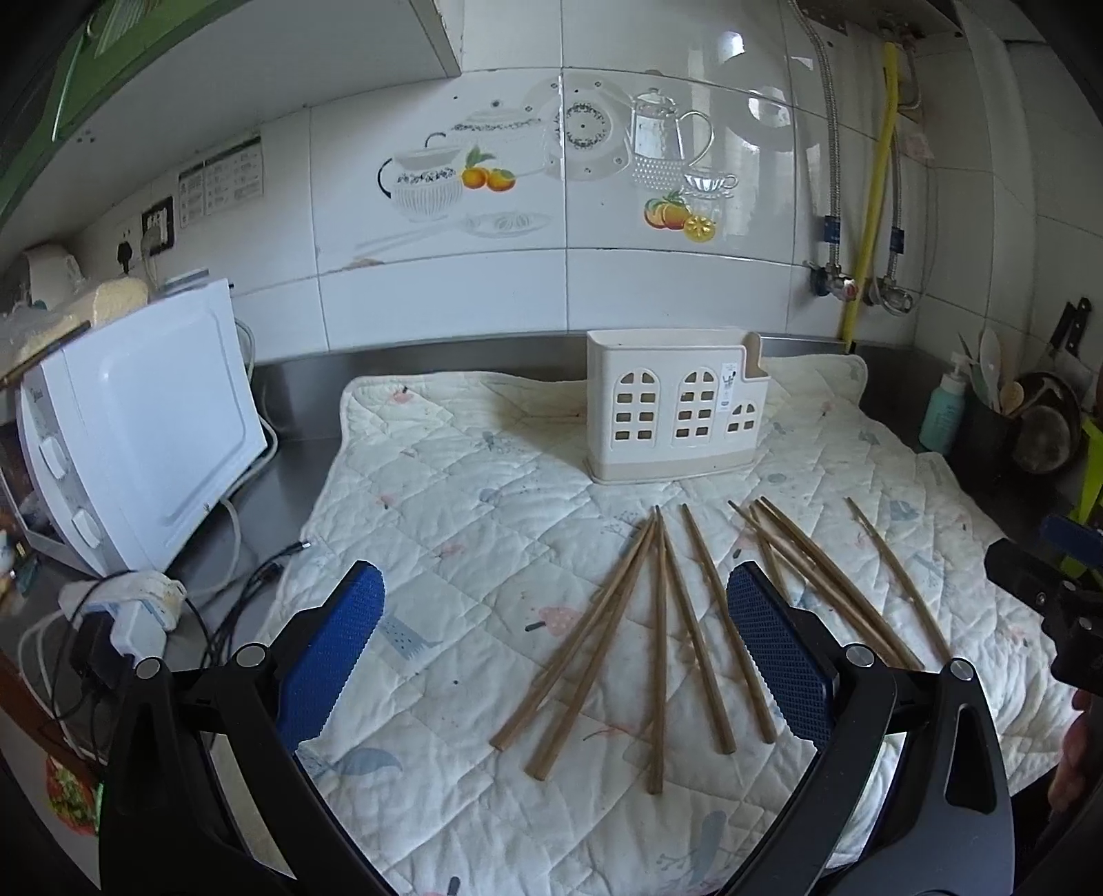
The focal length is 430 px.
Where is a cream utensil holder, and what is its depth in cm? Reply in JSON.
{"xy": [673, 411], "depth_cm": 39.7}
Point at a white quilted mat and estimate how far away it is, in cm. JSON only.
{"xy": [447, 495], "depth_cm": 41.3}
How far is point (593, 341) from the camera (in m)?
0.377
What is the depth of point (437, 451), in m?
0.490
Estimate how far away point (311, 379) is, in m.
0.522
